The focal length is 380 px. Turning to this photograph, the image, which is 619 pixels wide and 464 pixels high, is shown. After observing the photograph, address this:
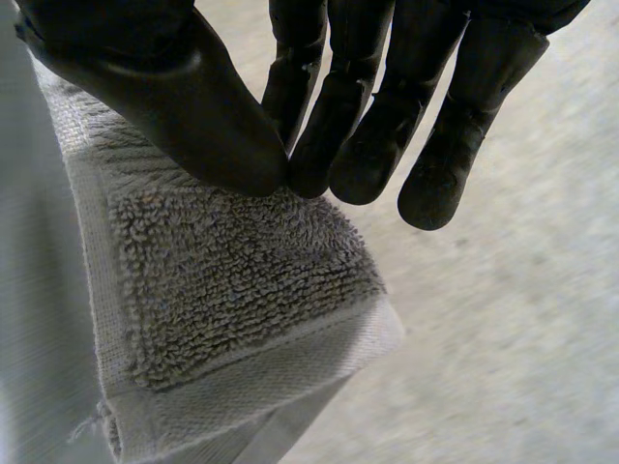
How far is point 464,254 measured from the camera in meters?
0.55

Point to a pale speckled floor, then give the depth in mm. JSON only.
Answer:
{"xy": [503, 330], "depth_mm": 521}

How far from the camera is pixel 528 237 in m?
0.55

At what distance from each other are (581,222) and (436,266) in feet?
0.72

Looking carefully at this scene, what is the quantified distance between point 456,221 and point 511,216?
78 mm

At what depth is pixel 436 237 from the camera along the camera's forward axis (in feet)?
1.84

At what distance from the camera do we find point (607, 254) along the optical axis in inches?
20.87

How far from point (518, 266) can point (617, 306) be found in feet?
0.44

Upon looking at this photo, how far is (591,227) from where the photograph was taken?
54.2 centimetres

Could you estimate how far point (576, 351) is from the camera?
50.4 centimetres

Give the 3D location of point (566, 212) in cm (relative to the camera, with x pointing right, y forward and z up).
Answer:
(37.9, 55.0, 2.4)

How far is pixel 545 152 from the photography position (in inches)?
22.70

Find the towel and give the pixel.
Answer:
(233, 281)

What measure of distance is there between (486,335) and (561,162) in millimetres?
287

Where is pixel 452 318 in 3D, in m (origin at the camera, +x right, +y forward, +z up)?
(0.205, 0.532, -0.126)

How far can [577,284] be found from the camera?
52.4cm
